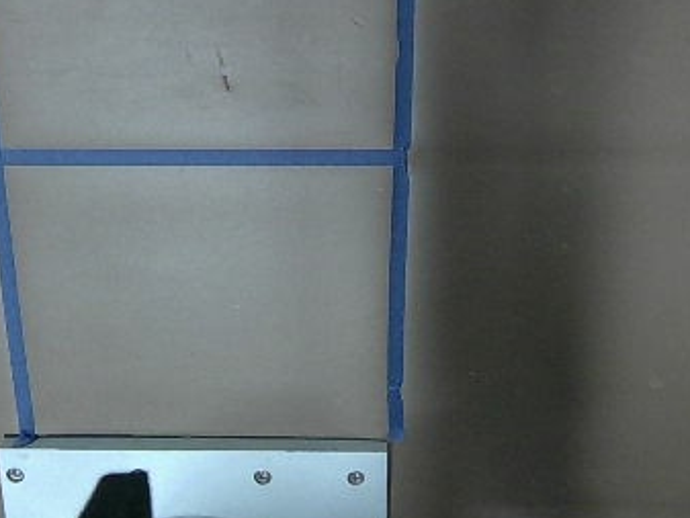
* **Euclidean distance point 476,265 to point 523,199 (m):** 0.050
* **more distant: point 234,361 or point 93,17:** point 234,361
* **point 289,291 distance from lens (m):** 0.593
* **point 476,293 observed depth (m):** 0.592
